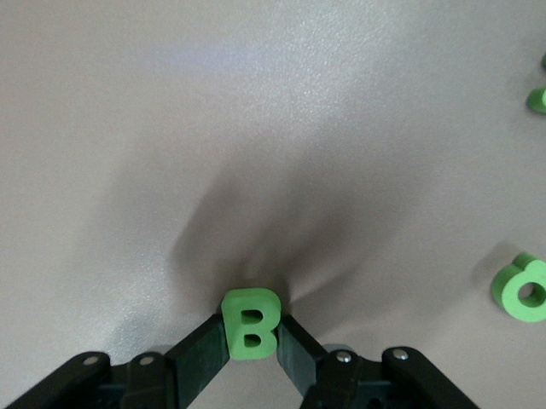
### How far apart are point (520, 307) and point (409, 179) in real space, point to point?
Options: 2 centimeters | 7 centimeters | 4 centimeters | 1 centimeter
7 centimeters

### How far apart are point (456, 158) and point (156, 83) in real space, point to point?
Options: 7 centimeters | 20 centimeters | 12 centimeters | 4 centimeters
12 centimeters

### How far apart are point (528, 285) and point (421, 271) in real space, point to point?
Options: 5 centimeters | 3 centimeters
5 centimeters

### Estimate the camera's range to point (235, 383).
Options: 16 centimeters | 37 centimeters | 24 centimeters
16 centimeters

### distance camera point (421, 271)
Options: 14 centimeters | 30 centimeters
14 centimeters

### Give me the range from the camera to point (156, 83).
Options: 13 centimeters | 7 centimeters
13 centimeters

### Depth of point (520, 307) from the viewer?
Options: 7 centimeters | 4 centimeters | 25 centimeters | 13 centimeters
13 centimeters

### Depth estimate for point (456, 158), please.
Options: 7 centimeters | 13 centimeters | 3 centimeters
13 centimeters

